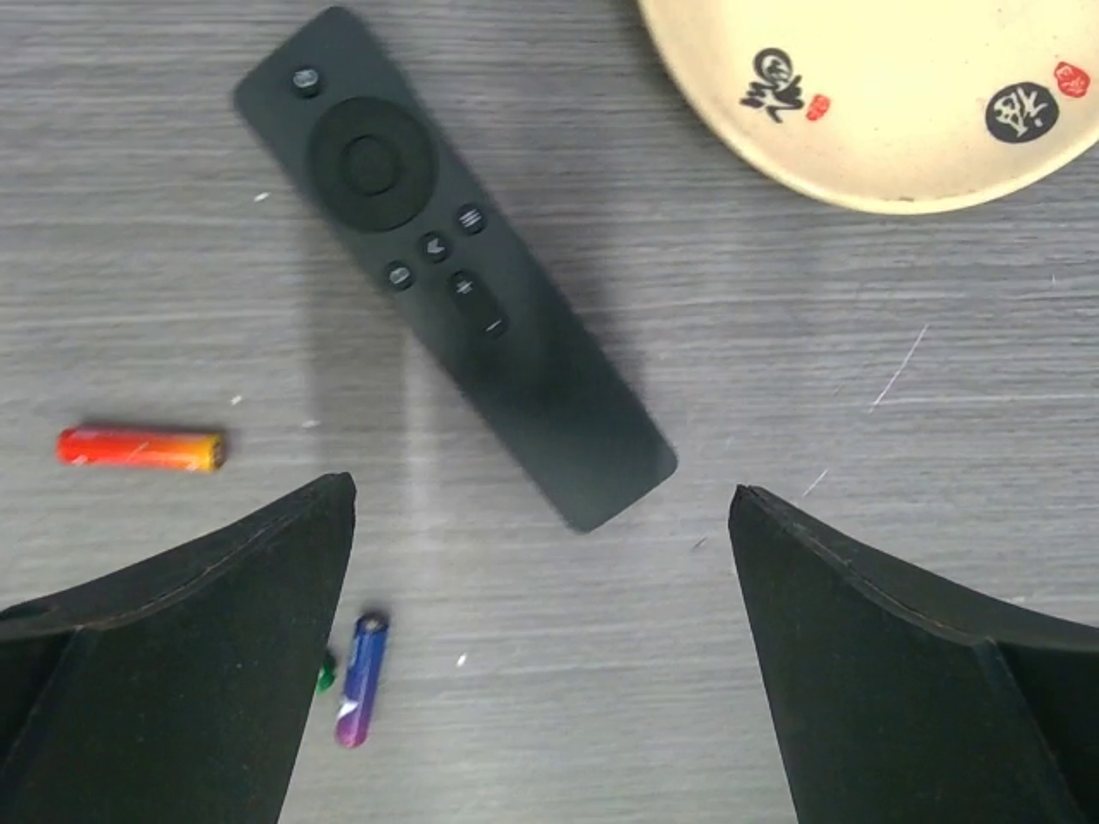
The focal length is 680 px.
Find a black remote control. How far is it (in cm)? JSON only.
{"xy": [330, 107], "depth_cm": 16.5}
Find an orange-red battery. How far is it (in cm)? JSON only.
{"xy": [81, 445], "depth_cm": 18.5}
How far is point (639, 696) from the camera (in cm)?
22.8
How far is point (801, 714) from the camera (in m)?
0.106
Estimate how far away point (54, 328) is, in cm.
18.6
